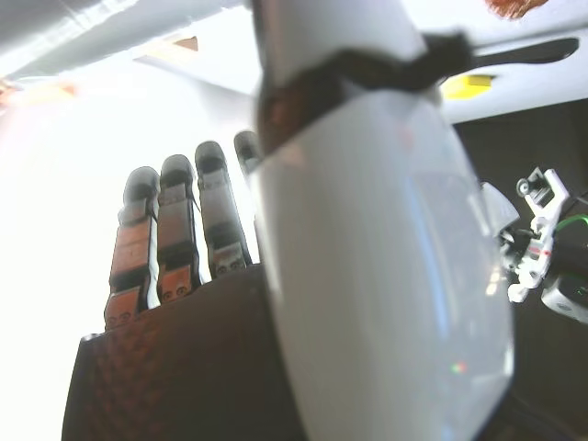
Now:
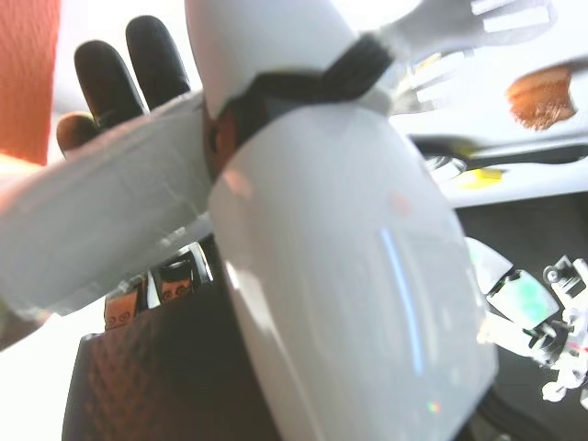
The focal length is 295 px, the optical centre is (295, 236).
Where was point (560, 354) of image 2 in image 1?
[522, 258]
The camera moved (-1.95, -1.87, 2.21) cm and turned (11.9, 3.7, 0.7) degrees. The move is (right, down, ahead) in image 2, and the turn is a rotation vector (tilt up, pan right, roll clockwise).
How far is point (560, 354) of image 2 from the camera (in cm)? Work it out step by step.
Match in image 1: (522, 258)
Lens distortion: too large to triangulate
Estimated depth ≈ 15.7 cm
